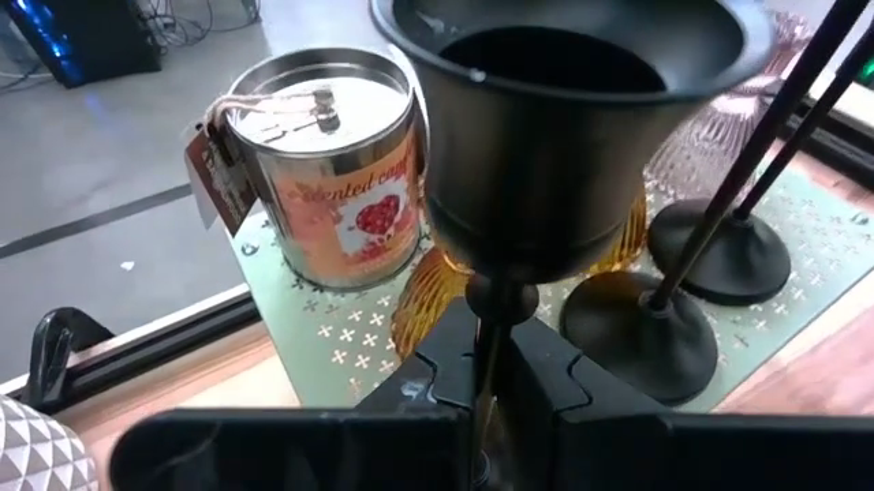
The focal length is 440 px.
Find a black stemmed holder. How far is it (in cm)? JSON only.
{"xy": [742, 266], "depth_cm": 22.3}
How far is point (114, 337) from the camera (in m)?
0.36
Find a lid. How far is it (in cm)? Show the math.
Location: (305, 122)
Edge pixels: (232, 116), (405, 106)
Apparent size = √((405 − 232)² + (116 − 106)²) = 173 px
Real size ≈ 6.7 cm
Distance = focal length × real size / apparent size = 440 × 6.7 / 173 = 17.0 cm
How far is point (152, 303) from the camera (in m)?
1.45
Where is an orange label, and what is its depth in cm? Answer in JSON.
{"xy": [350, 212], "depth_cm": 18.2}
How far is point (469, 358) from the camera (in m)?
0.07
